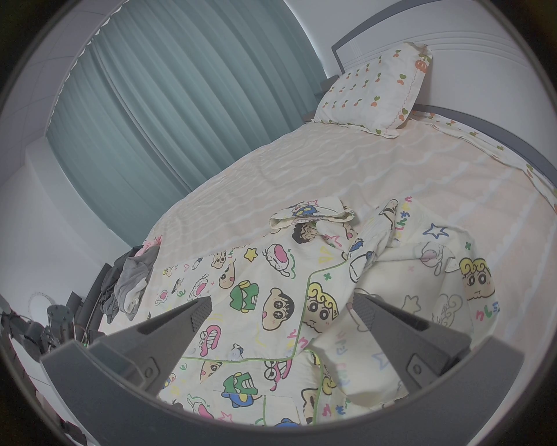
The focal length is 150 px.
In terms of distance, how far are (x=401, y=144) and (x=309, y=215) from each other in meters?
0.330

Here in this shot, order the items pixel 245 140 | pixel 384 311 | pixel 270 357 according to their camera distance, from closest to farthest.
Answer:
pixel 384 311
pixel 270 357
pixel 245 140

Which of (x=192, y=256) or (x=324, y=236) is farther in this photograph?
(x=192, y=256)

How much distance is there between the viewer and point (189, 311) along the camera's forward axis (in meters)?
0.067

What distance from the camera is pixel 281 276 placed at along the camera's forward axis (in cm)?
19.6

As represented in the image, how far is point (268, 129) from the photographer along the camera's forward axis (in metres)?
1.208

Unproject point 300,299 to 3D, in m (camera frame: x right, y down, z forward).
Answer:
(0.026, 0.088, 0.162)

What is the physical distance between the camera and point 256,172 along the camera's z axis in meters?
0.608

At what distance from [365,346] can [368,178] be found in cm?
26.6

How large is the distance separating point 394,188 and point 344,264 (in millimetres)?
171

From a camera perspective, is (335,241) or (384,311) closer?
(384,311)

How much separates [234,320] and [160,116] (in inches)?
66.02

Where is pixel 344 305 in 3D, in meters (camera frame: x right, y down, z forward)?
(0.063, 0.077, 0.124)

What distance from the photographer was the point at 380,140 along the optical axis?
1.112 ft

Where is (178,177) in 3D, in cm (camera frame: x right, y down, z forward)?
(-102.5, -47.3, 133.4)

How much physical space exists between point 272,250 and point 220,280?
10.6 cm

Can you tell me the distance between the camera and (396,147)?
282mm

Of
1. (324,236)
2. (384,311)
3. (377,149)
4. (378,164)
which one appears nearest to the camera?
(384,311)

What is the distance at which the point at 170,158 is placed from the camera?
3.963ft

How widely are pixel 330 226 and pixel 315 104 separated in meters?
1.474

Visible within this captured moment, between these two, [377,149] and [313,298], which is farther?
[377,149]

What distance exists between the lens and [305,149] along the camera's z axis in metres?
0.539

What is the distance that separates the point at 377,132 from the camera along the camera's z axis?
0.373 meters
